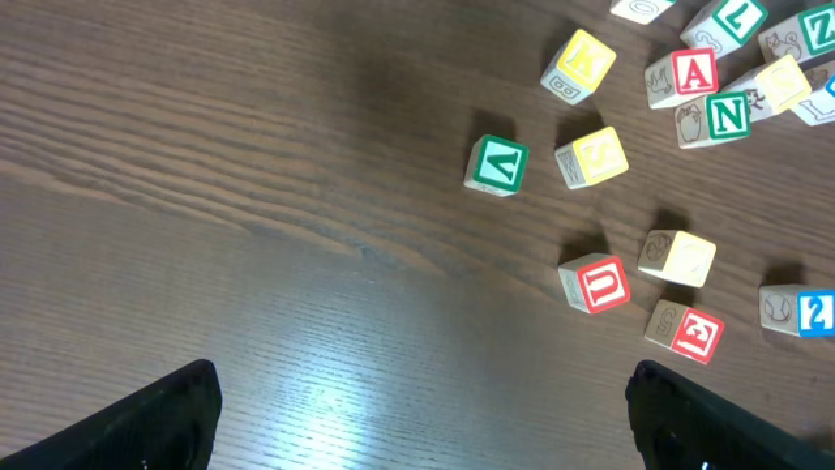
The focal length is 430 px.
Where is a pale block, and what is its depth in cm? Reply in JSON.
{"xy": [676, 253], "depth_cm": 27.3}
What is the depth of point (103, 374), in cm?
27.6
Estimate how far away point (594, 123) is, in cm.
29.9
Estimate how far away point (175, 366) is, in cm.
27.9
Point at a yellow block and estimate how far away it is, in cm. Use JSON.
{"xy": [587, 59], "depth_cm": 26.6}
